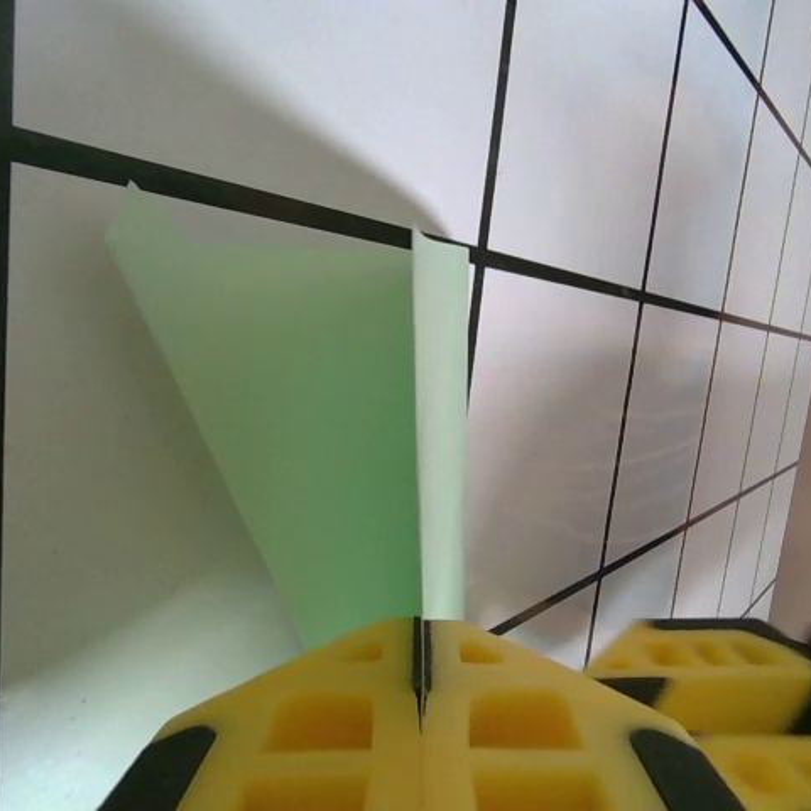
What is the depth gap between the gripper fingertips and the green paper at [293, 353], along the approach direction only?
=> ~3.6 cm.
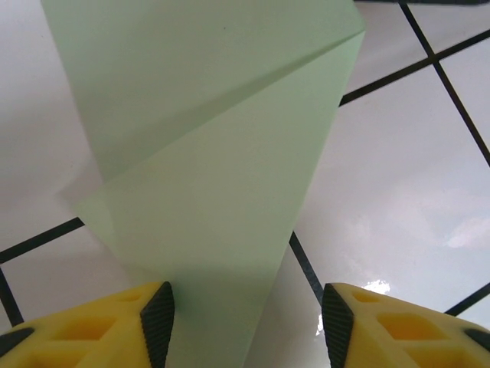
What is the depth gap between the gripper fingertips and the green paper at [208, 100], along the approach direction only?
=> ~5.4 cm.
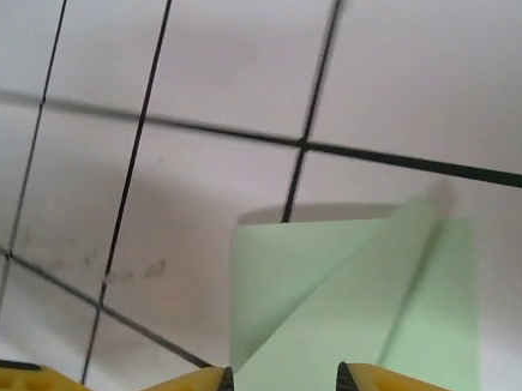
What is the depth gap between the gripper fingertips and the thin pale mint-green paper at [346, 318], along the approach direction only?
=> ~6.6 cm.
